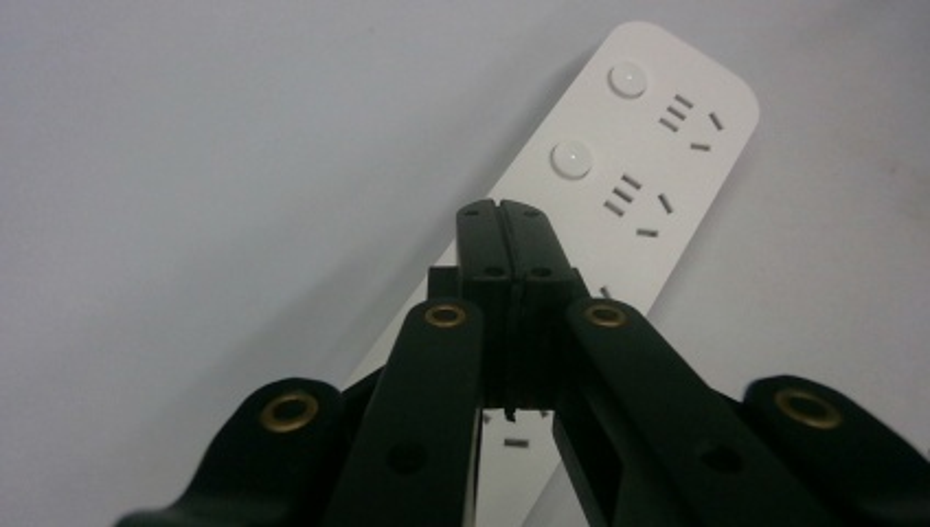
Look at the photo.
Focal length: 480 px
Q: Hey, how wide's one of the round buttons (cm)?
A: approximately 1.5 cm
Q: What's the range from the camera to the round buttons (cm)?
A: approximately 17.2 cm
